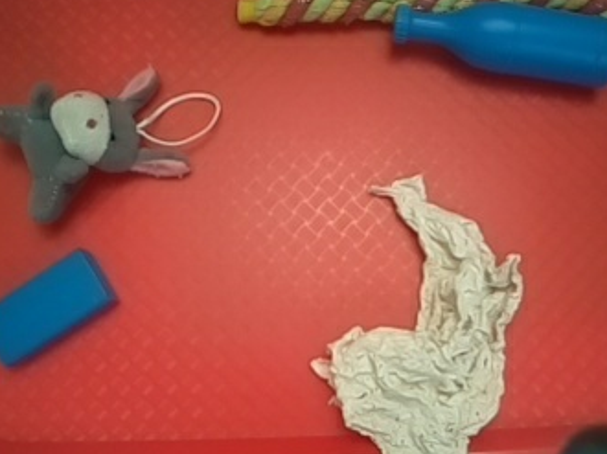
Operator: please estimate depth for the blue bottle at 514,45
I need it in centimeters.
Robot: ~28.5 cm.
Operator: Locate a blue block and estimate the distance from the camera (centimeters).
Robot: 46,306, 28.2 cm
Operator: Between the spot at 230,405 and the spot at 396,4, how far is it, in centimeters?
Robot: ~20.8 cm.
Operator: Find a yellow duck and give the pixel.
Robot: I'd need a view that shows the yellow duck, and this one doesn't.
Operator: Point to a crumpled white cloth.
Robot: 431,340
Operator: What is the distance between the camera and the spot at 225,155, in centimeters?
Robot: ~30.2 cm.
